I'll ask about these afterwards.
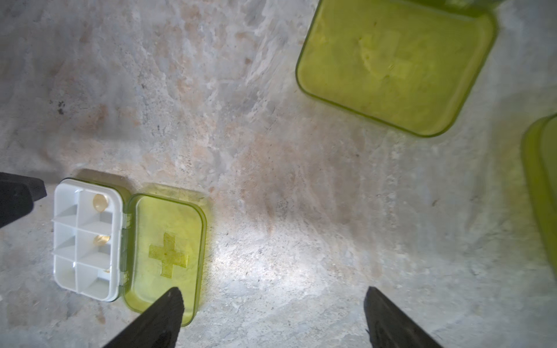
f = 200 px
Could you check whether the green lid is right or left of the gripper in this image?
right

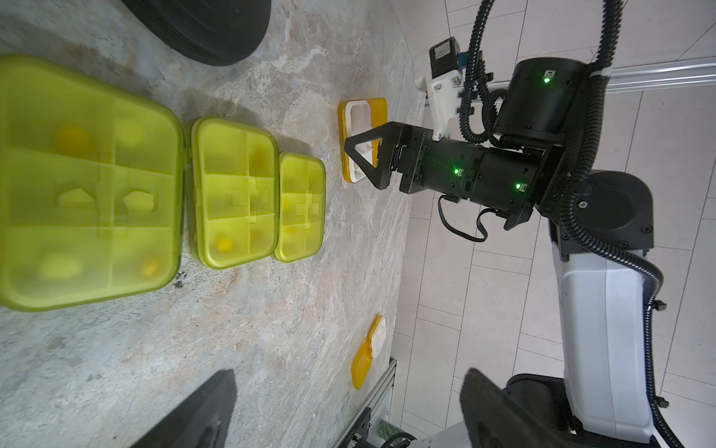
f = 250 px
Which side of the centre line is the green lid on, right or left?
left

